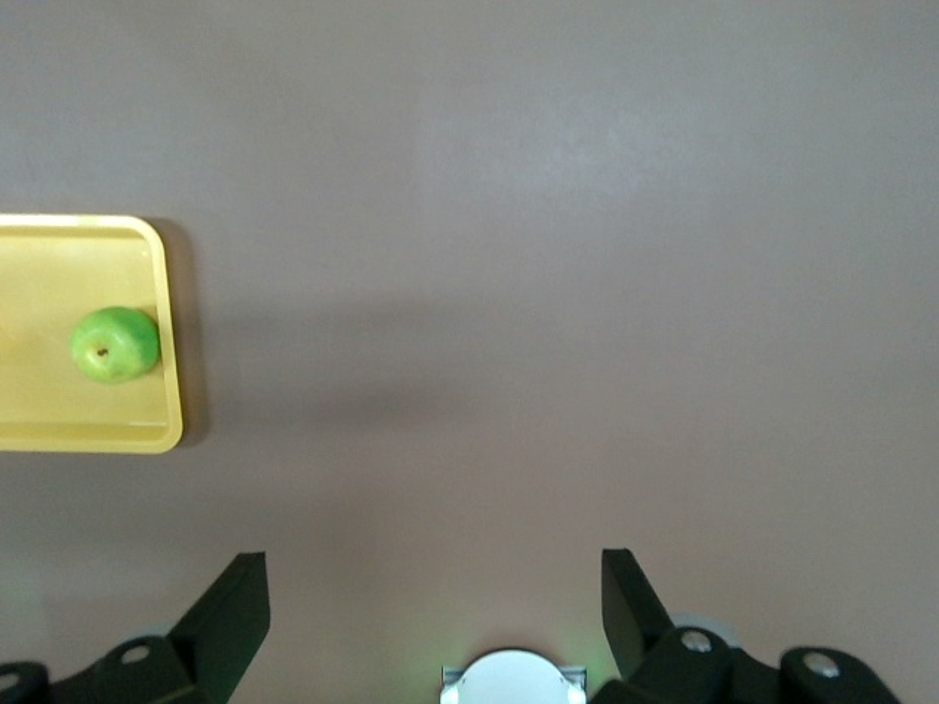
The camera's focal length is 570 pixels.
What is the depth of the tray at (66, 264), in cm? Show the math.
Physical size ≈ 26.4 cm
Opposite edges: (90, 216), (90, 450)
Size in pixels = 450 - 216 = 234 px
Depth = focal length * physical size / size in pixels = 570 * 26.4 / 234 = 64.3 cm
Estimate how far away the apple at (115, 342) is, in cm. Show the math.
Physical size ≈ 8.0 cm
Opposite edges: (115, 307), (115, 383)
Size in pixels = 383 - 307 = 76 px
Depth = focal length * physical size / size in pixels = 570 * 8.0 / 76 = 60.0 cm
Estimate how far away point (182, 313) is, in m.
0.635
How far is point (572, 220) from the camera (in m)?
0.599
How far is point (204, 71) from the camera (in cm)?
57.5
